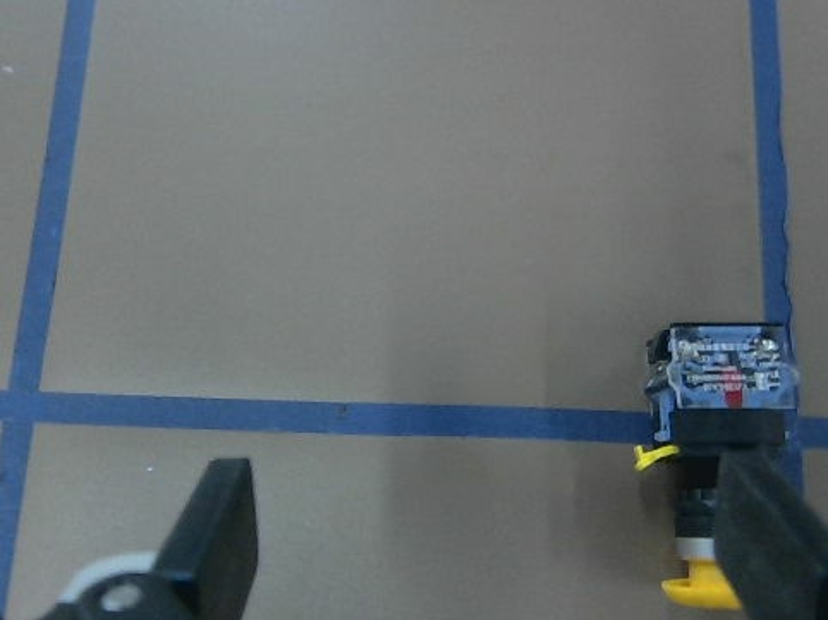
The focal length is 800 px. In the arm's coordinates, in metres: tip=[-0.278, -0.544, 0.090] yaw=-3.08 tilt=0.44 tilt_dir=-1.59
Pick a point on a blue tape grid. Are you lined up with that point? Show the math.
Blue tape grid: at (21, 407)
Going straight down, the gripper lands at: (459, 483)
Error right in the image ≈ -0.138 m
Error up in the image ≈ 0.024 m
Image right, in the arm's axes = (cos(yaw), sin(yaw)) = (cos(-3.08), sin(-3.08)) = (-0.998, -0.062)
Image up, in the arm's axes = (-sin(yaw), cos(yaw)) = (0.062, -0.998)
Move = error right × image right + error up × image up = -0.138 × (-0.998, -0.062) + 0.024 × (0.062, -0.998) = (0.139, -0.015) m
Target = tip + move = (-0.278, -0.544) + (0.139, -0.015) = (-0.139, -0.559) m
Distance to move = √(0.139² + (-0.015)²) = 0.140 m
Lined up (within 0.02 m)? 0.140 ≥ 0.02, so no
